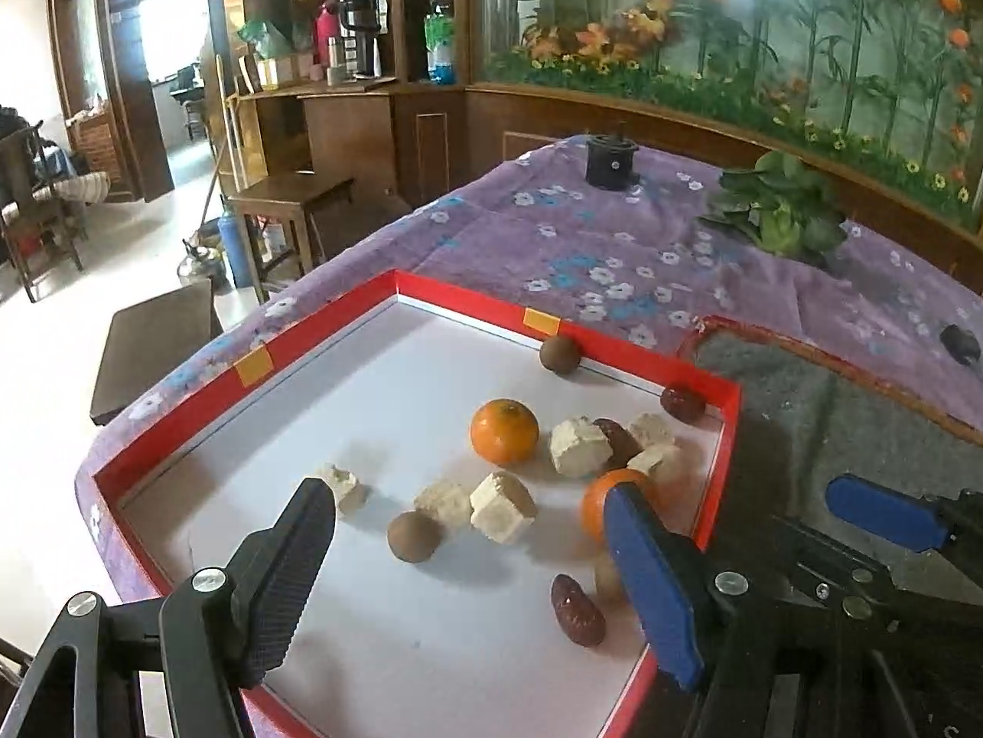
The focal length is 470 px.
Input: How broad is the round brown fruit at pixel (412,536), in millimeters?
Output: 22 mm
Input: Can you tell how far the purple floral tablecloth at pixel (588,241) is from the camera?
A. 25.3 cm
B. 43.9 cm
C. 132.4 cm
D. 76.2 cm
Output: B
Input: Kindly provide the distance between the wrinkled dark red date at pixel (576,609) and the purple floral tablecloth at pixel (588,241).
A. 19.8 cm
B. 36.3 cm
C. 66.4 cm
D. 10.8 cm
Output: B
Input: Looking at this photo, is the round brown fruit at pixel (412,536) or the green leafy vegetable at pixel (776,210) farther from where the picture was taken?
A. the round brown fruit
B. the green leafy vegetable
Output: B
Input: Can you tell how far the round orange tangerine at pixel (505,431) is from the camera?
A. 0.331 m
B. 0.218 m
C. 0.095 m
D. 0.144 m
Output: B
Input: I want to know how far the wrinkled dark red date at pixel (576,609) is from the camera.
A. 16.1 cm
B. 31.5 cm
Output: A
